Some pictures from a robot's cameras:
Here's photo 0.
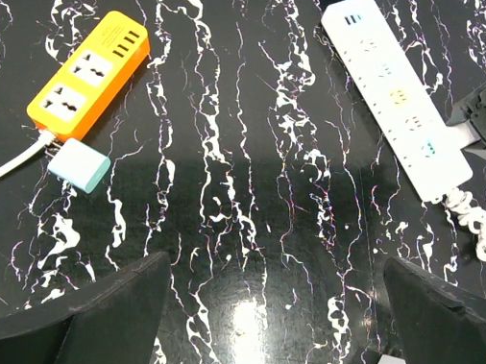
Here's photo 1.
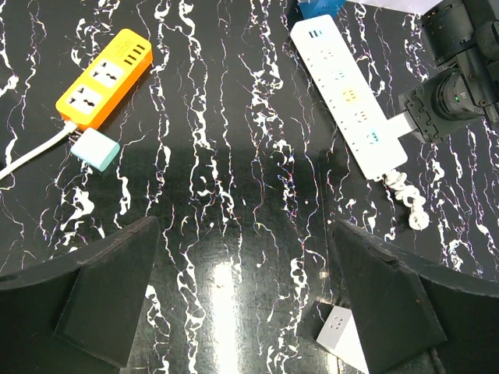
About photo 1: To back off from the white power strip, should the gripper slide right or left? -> left
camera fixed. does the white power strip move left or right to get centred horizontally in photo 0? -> left
